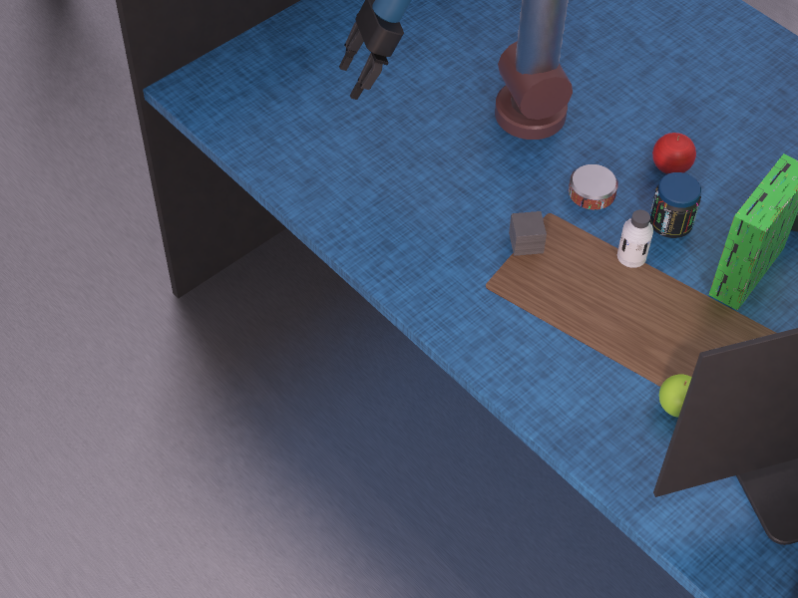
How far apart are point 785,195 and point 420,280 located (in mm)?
609

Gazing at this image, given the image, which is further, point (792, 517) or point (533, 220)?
point (533, 220)

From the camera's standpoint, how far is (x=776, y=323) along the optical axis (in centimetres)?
224.0

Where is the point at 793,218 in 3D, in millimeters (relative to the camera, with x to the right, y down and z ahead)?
(660, -134, 2258)

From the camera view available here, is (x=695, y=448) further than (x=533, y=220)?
No

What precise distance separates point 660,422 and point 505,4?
39.58 inches

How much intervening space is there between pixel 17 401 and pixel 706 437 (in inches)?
64.37

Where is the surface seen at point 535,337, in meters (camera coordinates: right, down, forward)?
(0.224, 0.063, 2.216)

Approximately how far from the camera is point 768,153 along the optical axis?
2.474m

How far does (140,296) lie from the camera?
306.6cm

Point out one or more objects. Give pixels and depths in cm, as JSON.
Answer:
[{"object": "can", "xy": [593, 186], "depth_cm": 237.2}, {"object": "jar", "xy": [675, 204], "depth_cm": 227.9}]

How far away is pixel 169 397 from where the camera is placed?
290.3cm

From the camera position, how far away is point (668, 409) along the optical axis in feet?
6.874

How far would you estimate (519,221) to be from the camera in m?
2.296

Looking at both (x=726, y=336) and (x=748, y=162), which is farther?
(x=748, y=162)

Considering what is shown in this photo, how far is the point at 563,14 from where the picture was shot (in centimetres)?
230.0

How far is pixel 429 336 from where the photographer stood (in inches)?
87.17

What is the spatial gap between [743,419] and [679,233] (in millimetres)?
594
